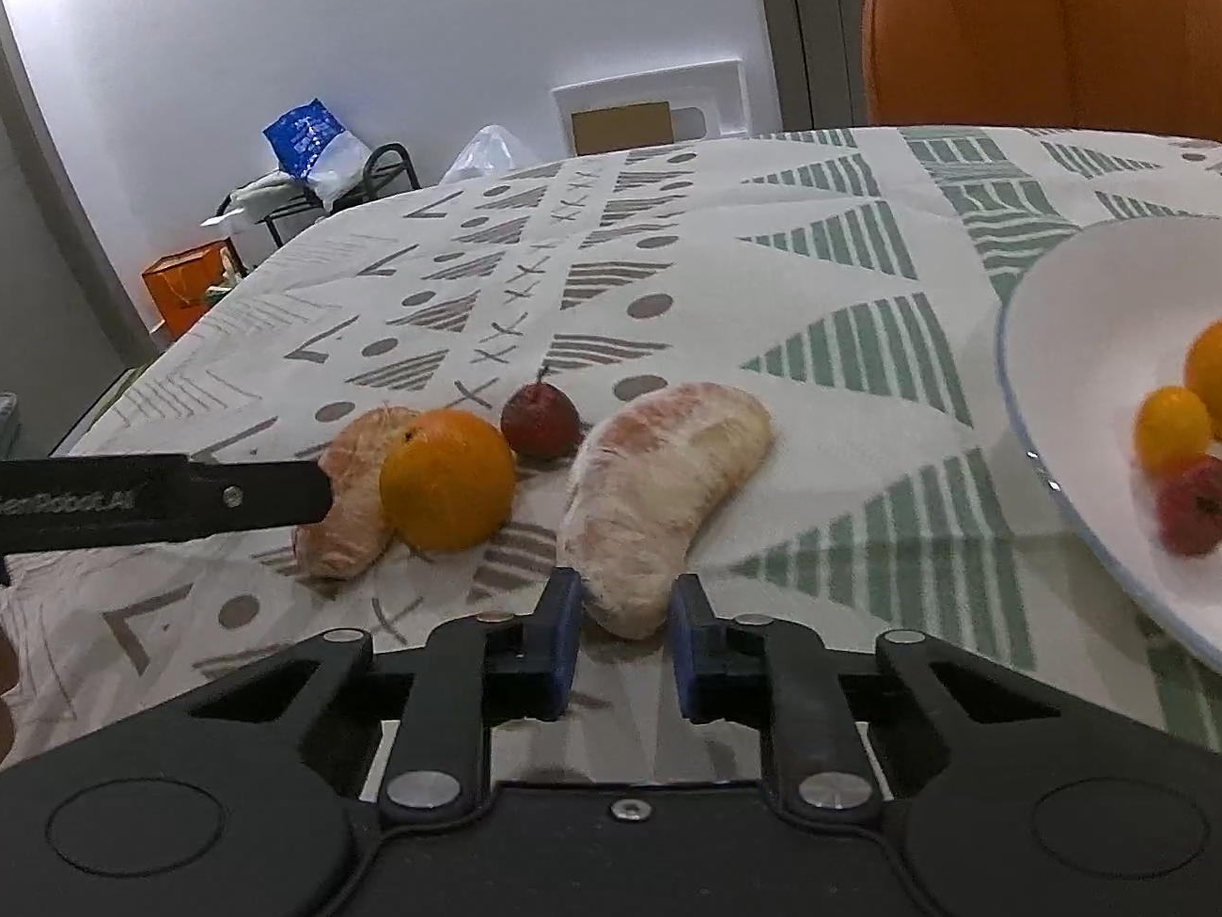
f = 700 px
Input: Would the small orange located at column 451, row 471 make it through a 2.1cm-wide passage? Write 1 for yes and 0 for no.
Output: 0
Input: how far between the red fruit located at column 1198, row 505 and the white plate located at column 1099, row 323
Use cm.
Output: Around 8.0cm.
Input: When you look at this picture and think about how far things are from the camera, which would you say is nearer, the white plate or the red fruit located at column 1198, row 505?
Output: The nearer one is the red fruit.
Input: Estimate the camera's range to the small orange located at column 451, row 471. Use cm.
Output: 19.1cm.
